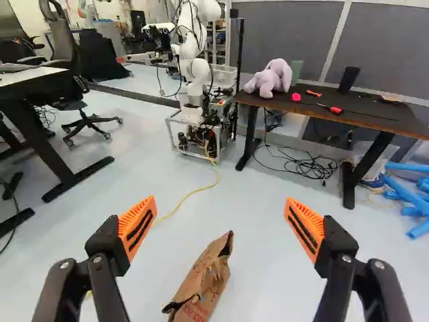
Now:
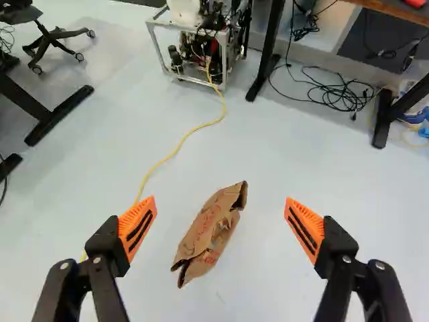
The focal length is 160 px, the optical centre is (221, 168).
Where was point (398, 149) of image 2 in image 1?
[367, 209]
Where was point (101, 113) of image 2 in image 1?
[116, 177]
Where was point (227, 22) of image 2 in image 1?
[221, 119]
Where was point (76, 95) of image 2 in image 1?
[99, 163]
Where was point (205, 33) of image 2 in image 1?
[205, 126]
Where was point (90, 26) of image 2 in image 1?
[119, 115]
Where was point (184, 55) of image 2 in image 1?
[189, 138]
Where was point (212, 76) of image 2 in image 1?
[209, 152]
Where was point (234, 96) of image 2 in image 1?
[226, 166]
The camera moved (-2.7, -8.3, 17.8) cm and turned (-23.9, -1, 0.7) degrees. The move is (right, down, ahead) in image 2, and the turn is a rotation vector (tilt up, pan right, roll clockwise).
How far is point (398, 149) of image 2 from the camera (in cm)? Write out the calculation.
Same point in image 1: (367, 209)
Lens distortion: too large to triangulate
Depth ~ 98.0 cm
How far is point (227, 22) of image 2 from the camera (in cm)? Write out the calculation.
Same point in image 1: (221, 119)
Lens distortion: small
Corrected for the turn = (221, 119) rotated by (23.9, 1, -0.7) degrees = (223, 29)
Parallax in y = 29 - 22 = 7 px, too small to triangulate
Depth ~ 89.6 cm
